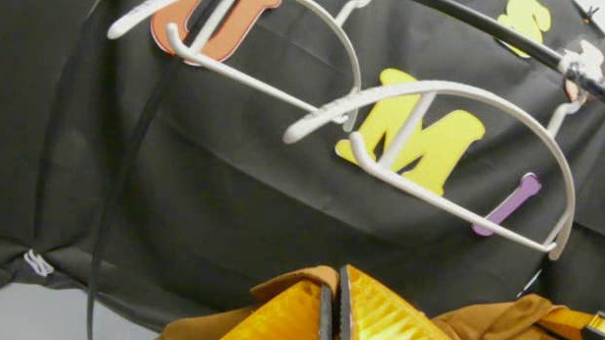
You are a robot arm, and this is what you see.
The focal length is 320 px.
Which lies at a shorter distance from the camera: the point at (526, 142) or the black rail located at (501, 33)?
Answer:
the black rail located at (501, 33)
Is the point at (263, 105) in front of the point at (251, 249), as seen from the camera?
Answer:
yes
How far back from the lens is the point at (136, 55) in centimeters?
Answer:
64.0 centimetres
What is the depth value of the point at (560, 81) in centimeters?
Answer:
62.7 centimetres
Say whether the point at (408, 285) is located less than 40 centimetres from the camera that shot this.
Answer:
no
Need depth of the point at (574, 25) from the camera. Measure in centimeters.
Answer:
58.1 centimetres
